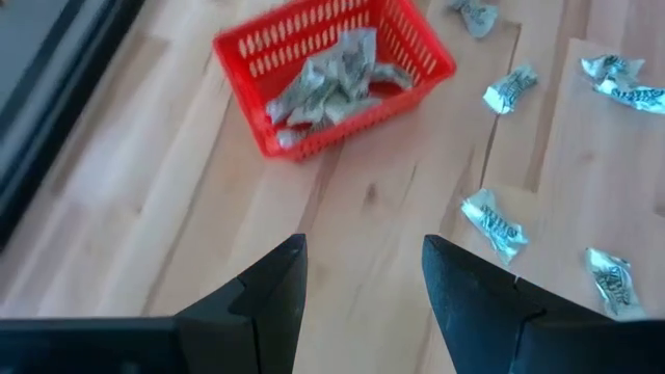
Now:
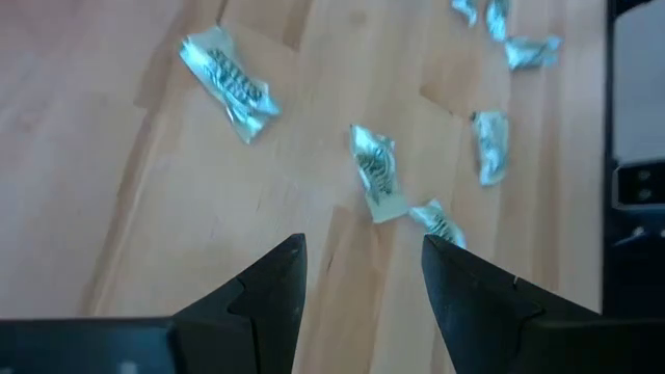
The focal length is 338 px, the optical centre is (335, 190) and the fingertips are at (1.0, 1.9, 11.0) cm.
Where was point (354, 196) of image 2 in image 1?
[594, 305]
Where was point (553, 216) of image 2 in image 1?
out of view
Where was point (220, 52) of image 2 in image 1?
[488, 207]
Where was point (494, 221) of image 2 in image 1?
out of view
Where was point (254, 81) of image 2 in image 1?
[511, 225]
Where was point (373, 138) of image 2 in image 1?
[608, 259]
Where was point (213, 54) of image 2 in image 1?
[484, 209]
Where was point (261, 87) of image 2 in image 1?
[516, 228]
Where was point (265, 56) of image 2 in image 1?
[514, 201]
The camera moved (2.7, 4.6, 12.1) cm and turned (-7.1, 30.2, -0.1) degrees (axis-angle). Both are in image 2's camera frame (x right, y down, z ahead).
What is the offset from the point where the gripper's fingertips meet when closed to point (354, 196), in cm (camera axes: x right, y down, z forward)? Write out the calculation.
In image 1: (594, 305)
Lens distortion: small
Corrected for the turn = (594, 305) rotated by (7.1, -30.2, 0.1) degrees = (374, 242)
Parallax in y = 242 - 196 = 46 px
Pixels from centre = 242 - 190 = 52 px
Depth = (focal length · move down - pixels from centre · move ahead) / parallax = (338 · 4.6 - 52 · 12.1) / 46 = (1554.8 - 629.2) / 46 = 925.6 / 46 = 20.1 cm
Right of the camera = (x - centre x) · depth / focal length = (354 - 335) · 20.1 / 338 = 1.1 cm
Down from the camera = (y - centre y) · depth / focal length = (196 - 190) · 20.1 / 338 = 0.4 cm
From the fingertips = (right, down, depth) - fingertips = (1.1, 0.4, 20.1) - (1.0, 1.9, 11.0) = (0.1, -1.5, 9.1) cm
Between the fingers? no
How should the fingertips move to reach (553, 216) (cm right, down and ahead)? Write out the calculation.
In image 1: out of view, so can't triangulate
Depth ≈ 28.1 cm
Right of the camera ≈ 18.3 cm
Down from the camera ≈ 2.2 cm
From the fingertips = (right, down, depth) - fingertips = (18.3, 2.2, 28.1) - (1.0, 1.9, 11.0) = (17.3, 0.3, 17.1) cm
Between the fingers? no
